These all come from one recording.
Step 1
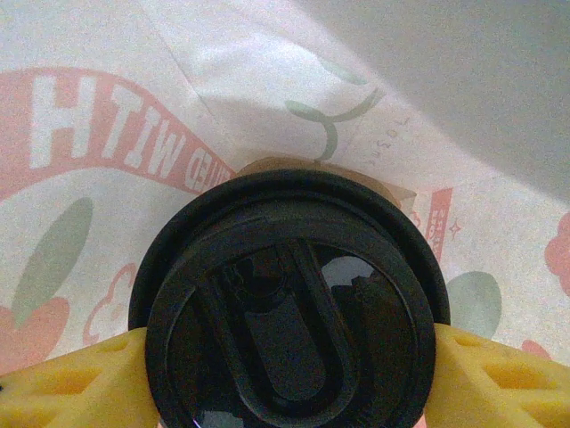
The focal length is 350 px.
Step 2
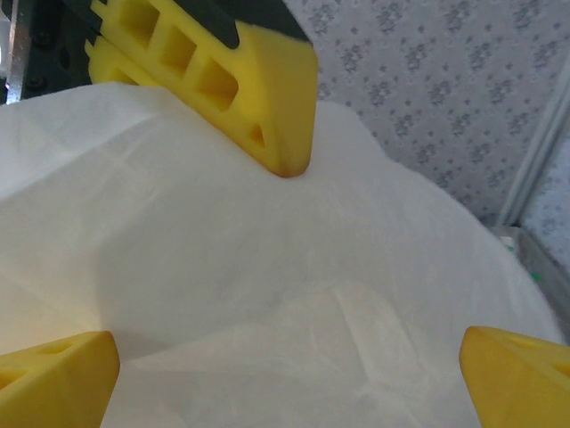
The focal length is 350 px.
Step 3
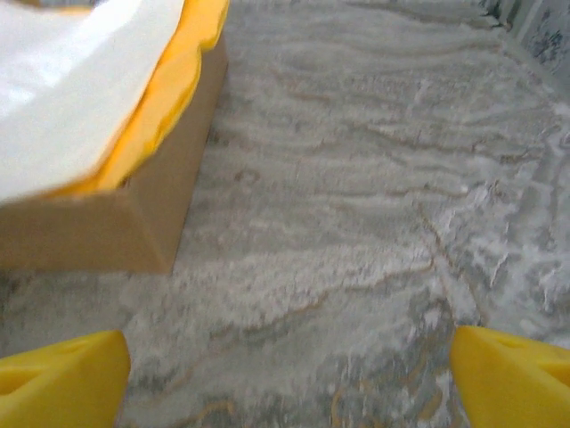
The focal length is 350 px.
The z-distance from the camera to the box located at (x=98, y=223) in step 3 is 13 centimetres.
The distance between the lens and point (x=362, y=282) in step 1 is 8 centimetres.
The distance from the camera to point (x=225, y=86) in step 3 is 26 centimetres.
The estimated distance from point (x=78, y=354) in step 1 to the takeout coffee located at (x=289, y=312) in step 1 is 5 centimetres.
